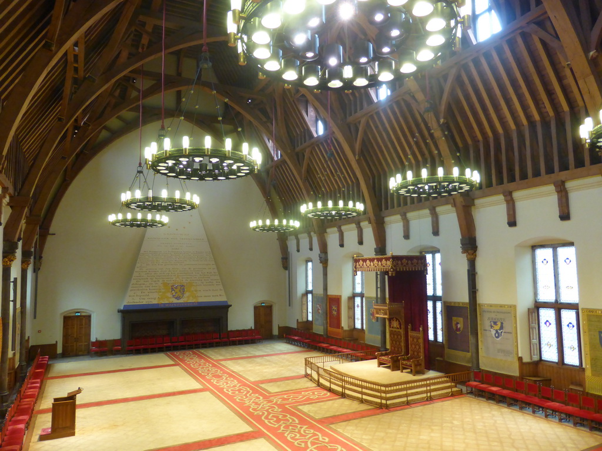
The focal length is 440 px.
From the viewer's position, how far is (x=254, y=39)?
4.46 metres

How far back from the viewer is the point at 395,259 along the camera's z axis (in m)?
13.1

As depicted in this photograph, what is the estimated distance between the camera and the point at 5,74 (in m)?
7.86

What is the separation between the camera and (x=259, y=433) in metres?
9.07

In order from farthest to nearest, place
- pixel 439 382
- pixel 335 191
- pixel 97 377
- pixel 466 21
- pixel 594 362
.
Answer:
pixel 335 191
pixel 97 377
pixel 439 382
pixel 594 362
pixel 466 21

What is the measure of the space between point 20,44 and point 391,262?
10196mm

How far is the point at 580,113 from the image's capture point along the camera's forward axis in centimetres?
970

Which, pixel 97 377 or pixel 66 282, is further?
pixel 66 282

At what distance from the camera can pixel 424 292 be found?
543 inches

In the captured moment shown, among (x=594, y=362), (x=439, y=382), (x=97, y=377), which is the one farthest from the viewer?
(x=97, y=377)

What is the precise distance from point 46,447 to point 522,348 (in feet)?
36.2

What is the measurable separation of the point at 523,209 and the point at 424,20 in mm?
8515

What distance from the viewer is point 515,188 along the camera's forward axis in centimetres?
1132

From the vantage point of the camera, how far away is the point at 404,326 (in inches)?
537

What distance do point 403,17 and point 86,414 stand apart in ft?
35.9

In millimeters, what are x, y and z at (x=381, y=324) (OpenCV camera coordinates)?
(2873, 3546, 15703)

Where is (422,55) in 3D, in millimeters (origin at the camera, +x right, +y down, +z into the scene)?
(1375, -1919, 4945)

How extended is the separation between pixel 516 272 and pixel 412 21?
8.88 meters

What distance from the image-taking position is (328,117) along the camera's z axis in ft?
48.3

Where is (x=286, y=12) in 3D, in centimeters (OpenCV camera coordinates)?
(-14, -197, 405)

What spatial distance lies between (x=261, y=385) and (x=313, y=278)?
27.9ft

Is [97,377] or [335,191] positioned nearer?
[97,377]
